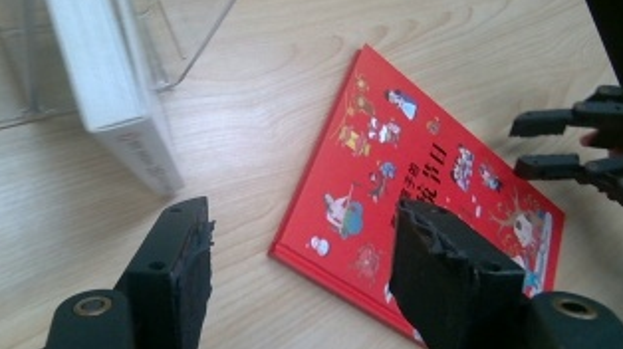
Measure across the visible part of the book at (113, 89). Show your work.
Physical size: about 1.9 cm
Opposite edges: (75, 101), (149, 79)
Apparent size = sqrt((149 - 75)^2 + (101 - 79)^2) = 77 px
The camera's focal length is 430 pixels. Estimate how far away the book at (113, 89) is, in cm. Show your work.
Distance = focal length * physical size / apparent size = 430 * 1.9 / 77 = 10.6 cm
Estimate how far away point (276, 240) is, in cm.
25.7
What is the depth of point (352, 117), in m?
0.293
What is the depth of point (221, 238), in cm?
24.9
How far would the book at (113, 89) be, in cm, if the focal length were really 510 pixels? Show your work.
Distance = focal length * physical size / apparent size = 510 * 1.9 / 77 = 12.6 cm
